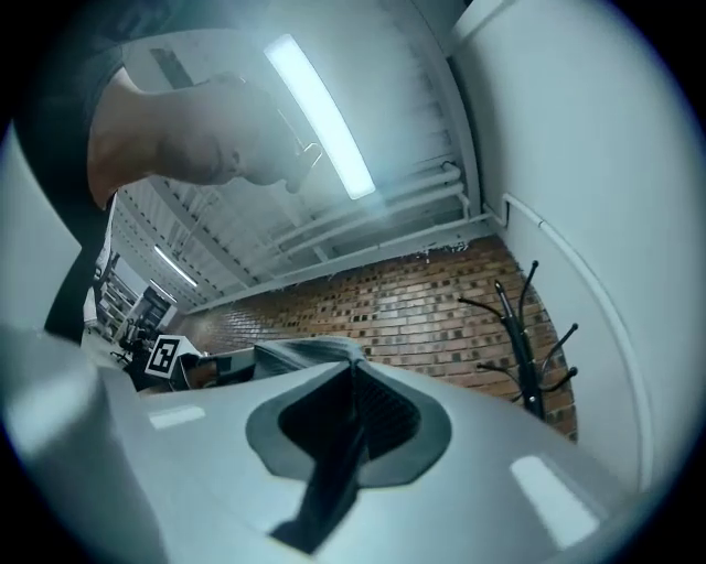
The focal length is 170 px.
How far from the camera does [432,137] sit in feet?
3.35

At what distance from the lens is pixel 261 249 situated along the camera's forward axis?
7.217 ft

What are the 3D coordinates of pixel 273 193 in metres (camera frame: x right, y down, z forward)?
(-0.752, -0.799, 1.334)

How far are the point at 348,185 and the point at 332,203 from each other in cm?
60.7

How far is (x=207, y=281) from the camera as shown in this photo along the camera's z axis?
3.18m

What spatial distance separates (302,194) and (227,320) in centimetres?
216.4

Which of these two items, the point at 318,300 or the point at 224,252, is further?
the point at 224,252

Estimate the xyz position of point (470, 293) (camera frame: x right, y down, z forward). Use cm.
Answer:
(69.6, 8.0, 88.7)

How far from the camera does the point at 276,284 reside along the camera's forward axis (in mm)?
2135

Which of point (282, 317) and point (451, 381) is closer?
point (451, 381)

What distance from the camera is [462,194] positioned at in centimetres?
104.2

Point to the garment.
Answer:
[303,355]

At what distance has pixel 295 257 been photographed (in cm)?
217.9

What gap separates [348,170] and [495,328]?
126.5 centimetres

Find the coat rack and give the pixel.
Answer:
(527,353)

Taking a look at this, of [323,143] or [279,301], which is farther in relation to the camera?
[279,301]

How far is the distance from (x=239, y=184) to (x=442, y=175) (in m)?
2.00

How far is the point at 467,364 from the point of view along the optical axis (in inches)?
25.90

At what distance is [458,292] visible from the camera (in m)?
0.94
